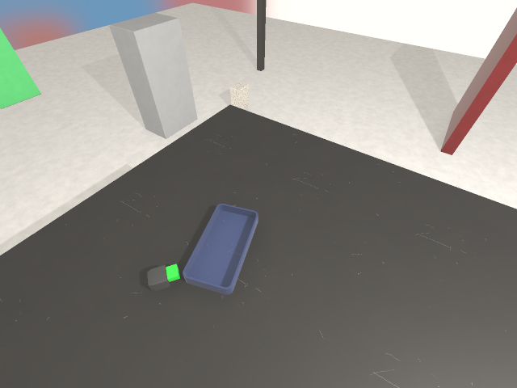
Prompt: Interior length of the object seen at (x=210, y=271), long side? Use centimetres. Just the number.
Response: 13

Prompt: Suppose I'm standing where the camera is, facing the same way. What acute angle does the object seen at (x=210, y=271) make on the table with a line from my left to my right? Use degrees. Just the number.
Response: 74

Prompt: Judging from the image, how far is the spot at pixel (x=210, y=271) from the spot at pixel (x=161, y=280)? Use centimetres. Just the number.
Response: 6

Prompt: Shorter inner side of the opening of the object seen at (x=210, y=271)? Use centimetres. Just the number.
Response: 6

